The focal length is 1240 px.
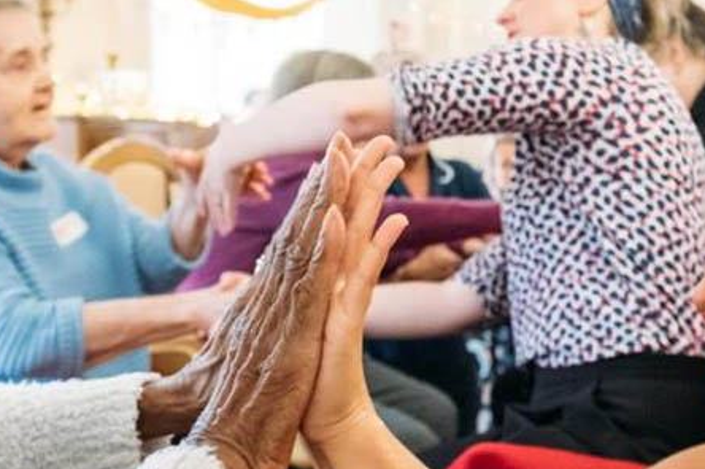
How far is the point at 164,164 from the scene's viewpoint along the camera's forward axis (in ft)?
11.4

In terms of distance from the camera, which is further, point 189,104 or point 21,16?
point 189,104

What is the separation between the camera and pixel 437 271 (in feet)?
8.97

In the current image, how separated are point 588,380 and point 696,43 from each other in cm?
82

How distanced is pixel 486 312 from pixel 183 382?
2.91 feet

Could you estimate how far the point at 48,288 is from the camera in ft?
7.78

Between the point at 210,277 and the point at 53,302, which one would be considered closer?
the point at 53,302

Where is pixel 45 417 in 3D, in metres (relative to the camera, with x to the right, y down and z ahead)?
(-0.33, 0.20, 1.34)

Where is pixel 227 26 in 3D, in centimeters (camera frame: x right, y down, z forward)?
(-78, -130, 770)

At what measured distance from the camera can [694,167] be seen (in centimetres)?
179

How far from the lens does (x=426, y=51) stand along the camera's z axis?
28.6 ft

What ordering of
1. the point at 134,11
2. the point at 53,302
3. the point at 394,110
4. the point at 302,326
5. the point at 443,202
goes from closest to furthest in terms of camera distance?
1. the point at 302,326
2. the point at 394,110
3. the point at 53,302
4. the point at 443,202
5. the point at 134,11

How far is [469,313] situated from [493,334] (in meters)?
0.95

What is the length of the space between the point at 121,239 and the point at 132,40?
3.16m

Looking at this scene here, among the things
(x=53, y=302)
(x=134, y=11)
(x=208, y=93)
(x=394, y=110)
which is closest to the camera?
(x=394, y=110)

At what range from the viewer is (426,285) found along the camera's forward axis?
2.20 meters

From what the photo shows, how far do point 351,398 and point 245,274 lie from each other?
1.41 m

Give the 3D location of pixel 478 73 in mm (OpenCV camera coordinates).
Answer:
(169, -216, 1674)

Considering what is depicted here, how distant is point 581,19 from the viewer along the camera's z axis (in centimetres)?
210

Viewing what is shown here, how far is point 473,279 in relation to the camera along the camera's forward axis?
212 cm

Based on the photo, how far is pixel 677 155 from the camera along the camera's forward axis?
1758mm

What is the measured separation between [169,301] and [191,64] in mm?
5645

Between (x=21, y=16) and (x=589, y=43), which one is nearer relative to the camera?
(x=589, y=43)
